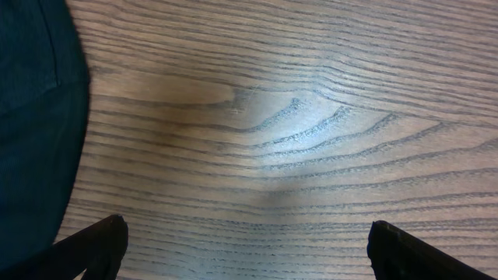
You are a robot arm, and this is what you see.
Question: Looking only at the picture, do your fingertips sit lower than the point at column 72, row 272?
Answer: Nope.

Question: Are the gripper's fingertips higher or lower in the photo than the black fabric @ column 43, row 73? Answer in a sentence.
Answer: The gripper's fingertips are lower in the photo.

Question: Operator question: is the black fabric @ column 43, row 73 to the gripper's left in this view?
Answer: Yep

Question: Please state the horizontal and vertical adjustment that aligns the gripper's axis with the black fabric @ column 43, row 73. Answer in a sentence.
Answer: Shift 11.6 centimeters left and 4.4 centimeters up.

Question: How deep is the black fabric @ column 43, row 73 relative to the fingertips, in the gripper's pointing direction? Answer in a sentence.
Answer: The black fabric @ column 43, row 73 is 7.3 centimeters ahead.

